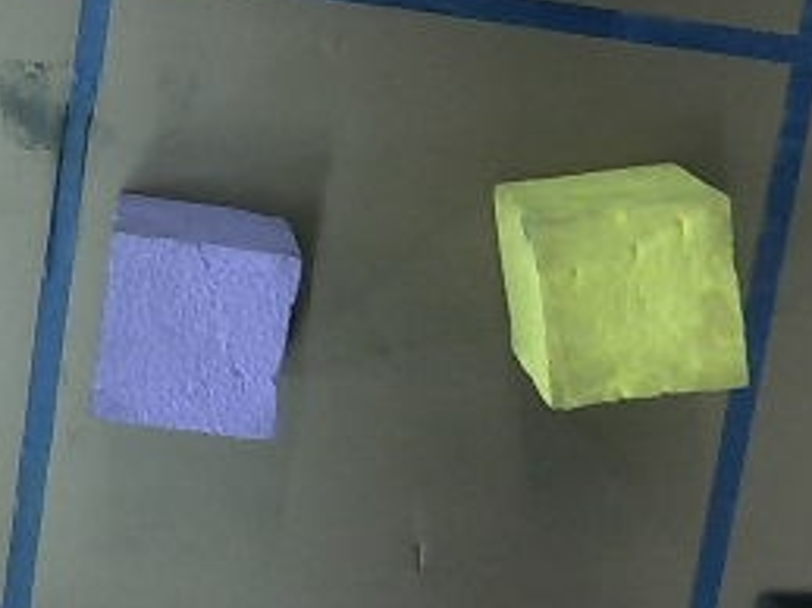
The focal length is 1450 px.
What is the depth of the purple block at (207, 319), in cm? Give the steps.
Real size ~ 5.5 cm
Endpoints: (105, 305), (285, 331)
Size in pixels = sqrt((285 - 105)**2 + (331 - 305)**2) = 182 px
Distance from the camera = focal length * real size / size in pixels = 1450 * 5.5 / 182 = 43.8 cm
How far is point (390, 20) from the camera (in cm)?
48.7
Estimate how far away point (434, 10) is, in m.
0.486
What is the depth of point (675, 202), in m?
0.436
